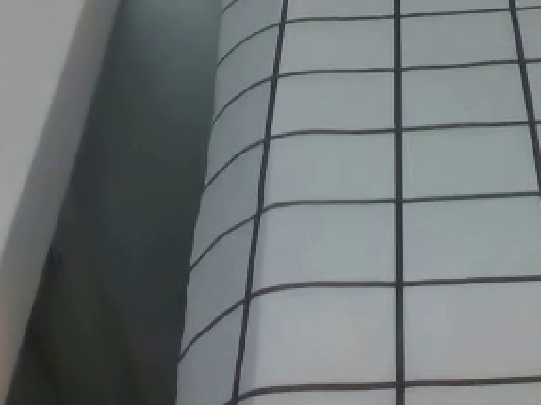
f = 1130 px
<question>How far away from the viewer does pixel [19, 87] sit (centimetres)? Just the number.</question>
<answer>46.7</answer>
<question>Pixel [353, 21] vs pixel [244, 251]: how much deeper into the scene is the first (centimetres)? Just the number.</question>
<answer>9.0</answer>
<question>Compute the norm of the vector from pixel [215, 130] to pixel [353, 21]. (Unit: centimetres) Just the number.</question>
<answer>8.2</answer>
<question>Please tell me the depth of pixel [223, 164] as seen from the camera. (Unit: centimetres) Just the number.</question>
<answer>43.7</answer>
